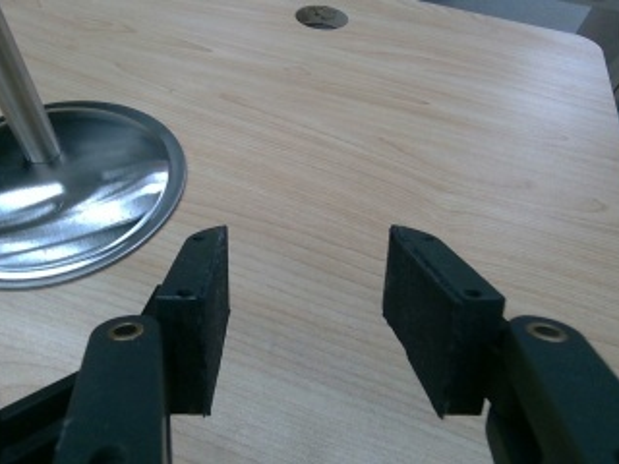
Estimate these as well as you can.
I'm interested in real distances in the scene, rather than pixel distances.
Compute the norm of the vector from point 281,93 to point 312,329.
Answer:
18.4 cm
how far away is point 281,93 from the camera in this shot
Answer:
30.3 cm
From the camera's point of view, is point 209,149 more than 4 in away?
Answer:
yes
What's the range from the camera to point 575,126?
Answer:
31.6 cm
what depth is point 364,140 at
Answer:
28.0 cm
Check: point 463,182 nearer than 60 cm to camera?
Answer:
yes
